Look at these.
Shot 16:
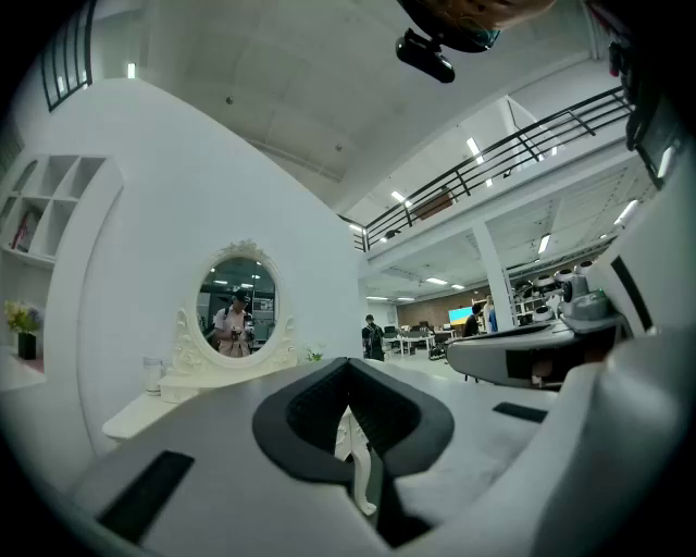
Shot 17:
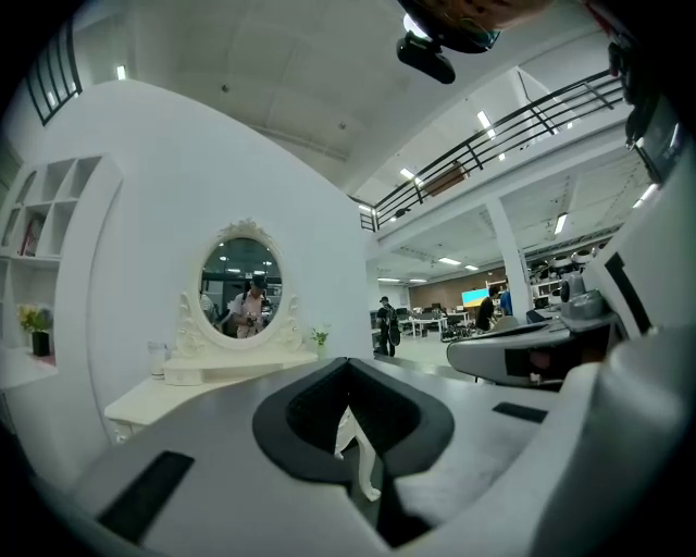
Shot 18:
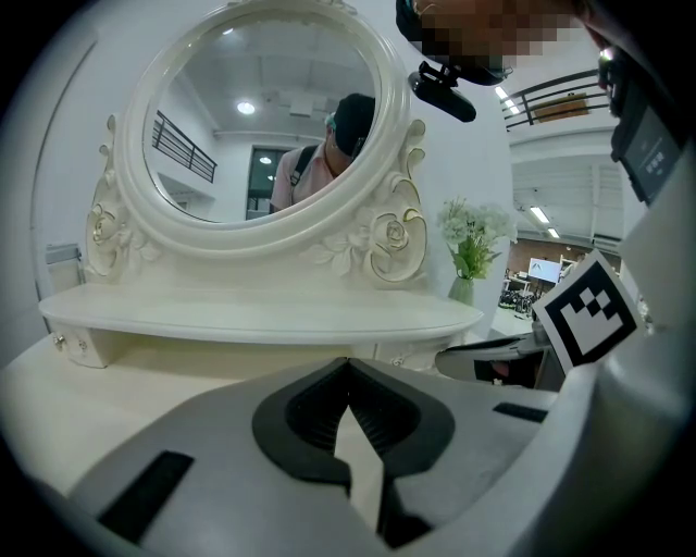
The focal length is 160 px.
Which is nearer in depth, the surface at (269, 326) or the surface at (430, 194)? The surface at (269, 326)
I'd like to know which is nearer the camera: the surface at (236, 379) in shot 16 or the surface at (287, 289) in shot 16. The surface at (236, 379) in shot 16
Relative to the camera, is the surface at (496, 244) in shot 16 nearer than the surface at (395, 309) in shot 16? Yes
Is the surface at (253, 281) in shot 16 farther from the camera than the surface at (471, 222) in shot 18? Yes
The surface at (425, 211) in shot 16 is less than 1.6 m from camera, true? No
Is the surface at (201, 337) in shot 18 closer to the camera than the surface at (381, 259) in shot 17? Yes
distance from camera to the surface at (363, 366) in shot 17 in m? Approx. 0.09 m
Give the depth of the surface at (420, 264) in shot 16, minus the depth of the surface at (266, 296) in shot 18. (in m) 3.81 m
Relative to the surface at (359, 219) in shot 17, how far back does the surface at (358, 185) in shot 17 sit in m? Approx. 3.26 m
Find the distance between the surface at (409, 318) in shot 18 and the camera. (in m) Approx. 0.18 m
